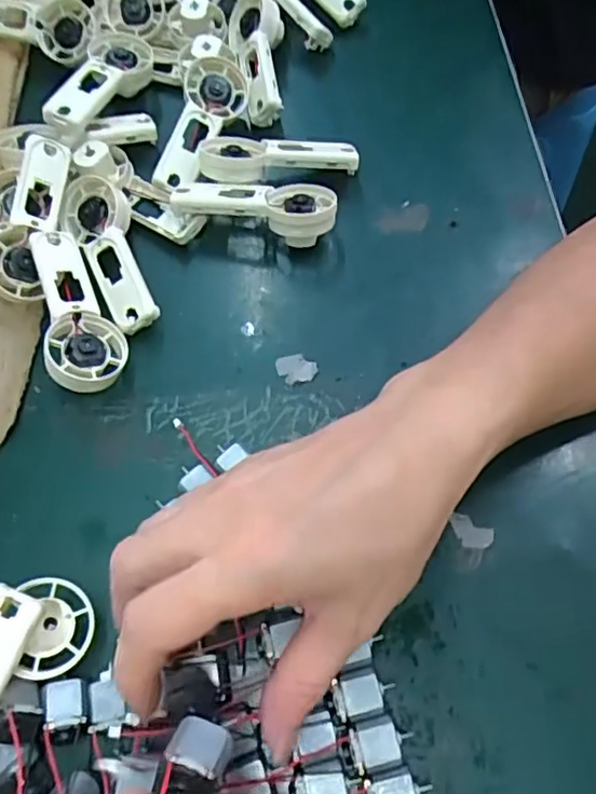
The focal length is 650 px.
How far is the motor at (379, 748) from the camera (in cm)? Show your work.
Edges: (375, 719), (375, 772)
Real size ≈ 2.2 cm
Apparent size = 772 - 719 = 53 px
Distance from the camera = focal length × real size / apparent size = 650 × 2.2 / 53 = 27.0 cm
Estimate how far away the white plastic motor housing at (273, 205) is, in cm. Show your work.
Edges: (169, 206), (337, 207)
Real size ≈ 9.7 cm
Apparent size = √((337 - 169)² + (207 - 206)²) = 168 px
Distance from the camera = focal length × real size / apparent size = 650 × 9.7 / 168 = 37.5 cm
